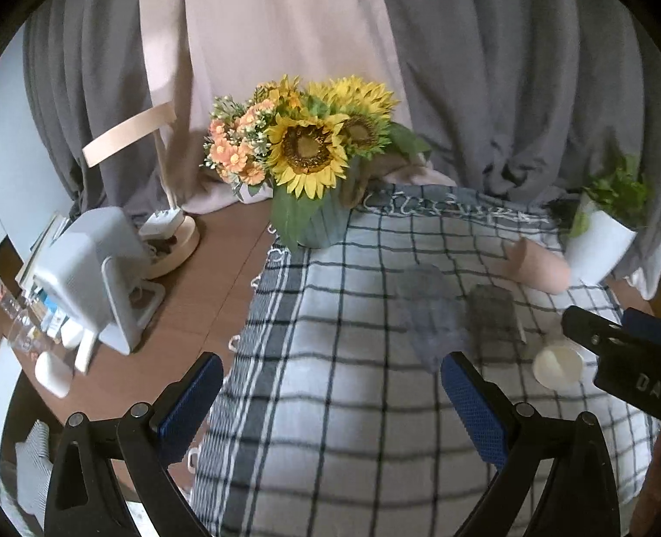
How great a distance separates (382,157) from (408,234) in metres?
0.167

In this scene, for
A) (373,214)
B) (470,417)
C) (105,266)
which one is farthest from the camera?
(373,214)

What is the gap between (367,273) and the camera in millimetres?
394

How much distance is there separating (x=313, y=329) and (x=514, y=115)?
0.507m

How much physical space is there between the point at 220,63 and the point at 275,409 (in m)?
0.545

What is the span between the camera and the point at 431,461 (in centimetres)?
19.9

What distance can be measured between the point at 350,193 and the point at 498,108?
323 millimetres

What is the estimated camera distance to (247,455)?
8.44 inches

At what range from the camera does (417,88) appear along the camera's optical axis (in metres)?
0.394

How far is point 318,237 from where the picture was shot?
426 mm

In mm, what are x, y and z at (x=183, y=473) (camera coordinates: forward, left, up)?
(193, 162, -223)

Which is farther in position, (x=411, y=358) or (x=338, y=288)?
(x=338, y=288)

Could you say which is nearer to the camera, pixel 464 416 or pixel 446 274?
pixel 464 416

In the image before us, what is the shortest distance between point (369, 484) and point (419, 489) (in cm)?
5.0

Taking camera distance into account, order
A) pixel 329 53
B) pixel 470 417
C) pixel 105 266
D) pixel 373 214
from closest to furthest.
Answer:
pixel 470 417 → pixel 105 266 → pixel 329 53 → pixel 373 214

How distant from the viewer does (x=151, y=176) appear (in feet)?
1.929

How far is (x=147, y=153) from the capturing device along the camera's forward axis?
542 millimetres

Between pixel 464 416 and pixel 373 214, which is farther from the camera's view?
pixel 373 214

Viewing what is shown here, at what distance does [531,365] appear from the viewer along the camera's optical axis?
25.4cm

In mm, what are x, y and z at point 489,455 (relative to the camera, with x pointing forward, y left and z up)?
(56, -50, -58)

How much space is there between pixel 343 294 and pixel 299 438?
0.200 meters

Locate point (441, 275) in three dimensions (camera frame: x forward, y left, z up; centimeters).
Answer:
(38.1, -17.0, -1.0)

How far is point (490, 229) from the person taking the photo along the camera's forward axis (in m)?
0.456
